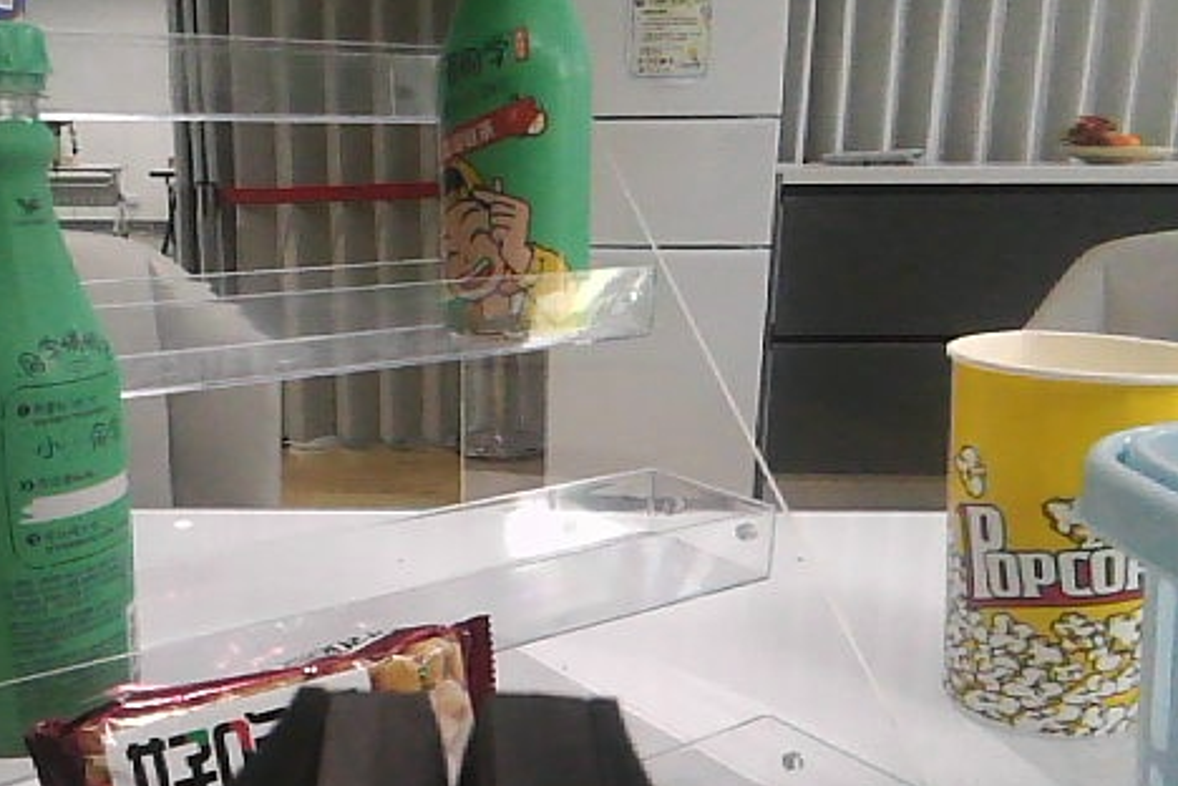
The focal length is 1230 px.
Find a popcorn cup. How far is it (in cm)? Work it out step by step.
Pixel: (1045, 600)
Endpoints: (1071, 733), (1093, 335)
Size in pixels = √((1093 − 1071)² + (733 − 335)²) = 399 px
True size ≈ 19.4 cm
Distance = focal length × true size ÷ size in pixels = 1230 × 19.4 ÷ 399 = 59.8 cm
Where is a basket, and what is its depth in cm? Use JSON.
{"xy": [1174, 492], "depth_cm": 32.0}
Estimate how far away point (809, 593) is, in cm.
77.9
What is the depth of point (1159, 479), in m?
0.334
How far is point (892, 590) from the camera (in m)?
0.781
